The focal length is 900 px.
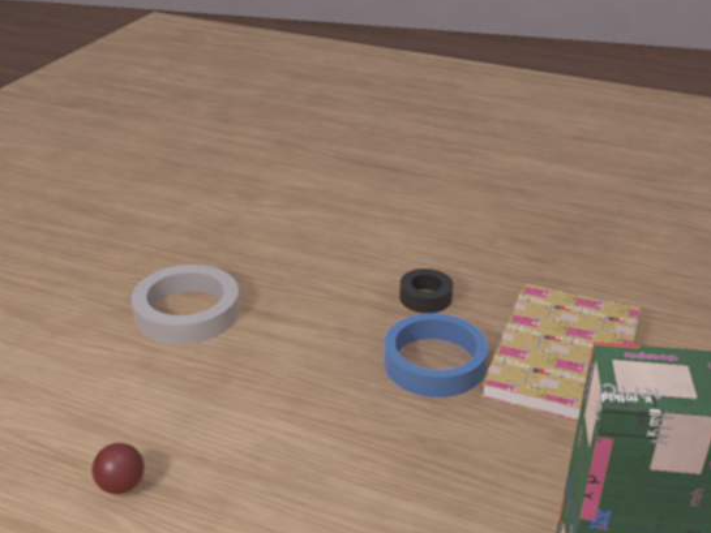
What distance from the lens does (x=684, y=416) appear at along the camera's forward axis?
51.1cm

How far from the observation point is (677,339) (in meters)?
0.878

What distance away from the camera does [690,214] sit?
1088 millimetres

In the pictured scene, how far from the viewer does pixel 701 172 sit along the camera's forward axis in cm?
118.2

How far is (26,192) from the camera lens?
1.119 m

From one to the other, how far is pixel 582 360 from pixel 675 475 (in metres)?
0.293

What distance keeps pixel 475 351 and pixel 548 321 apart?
0.295 ft

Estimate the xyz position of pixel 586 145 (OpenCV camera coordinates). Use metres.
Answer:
(0.322, -0.169, 1.249)

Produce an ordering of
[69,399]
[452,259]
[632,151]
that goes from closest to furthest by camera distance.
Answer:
[69,399] < [452,259] < [632,151]

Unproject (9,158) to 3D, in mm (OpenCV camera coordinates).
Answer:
(-456, -143, 1196)

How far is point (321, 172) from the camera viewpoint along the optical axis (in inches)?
46.09

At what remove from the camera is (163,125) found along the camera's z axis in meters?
1.288

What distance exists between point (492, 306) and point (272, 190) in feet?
1.142

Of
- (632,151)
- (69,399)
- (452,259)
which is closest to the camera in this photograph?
(69,399)

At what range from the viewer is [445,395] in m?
0.803

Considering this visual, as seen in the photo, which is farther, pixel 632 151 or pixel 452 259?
pixel 632 151

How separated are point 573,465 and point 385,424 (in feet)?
0.679

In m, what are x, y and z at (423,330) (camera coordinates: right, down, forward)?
(0.066, 0.062, 0.868)

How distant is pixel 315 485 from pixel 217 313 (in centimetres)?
22.4

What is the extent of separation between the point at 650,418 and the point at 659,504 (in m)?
0.072

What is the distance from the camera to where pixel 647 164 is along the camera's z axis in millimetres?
1200
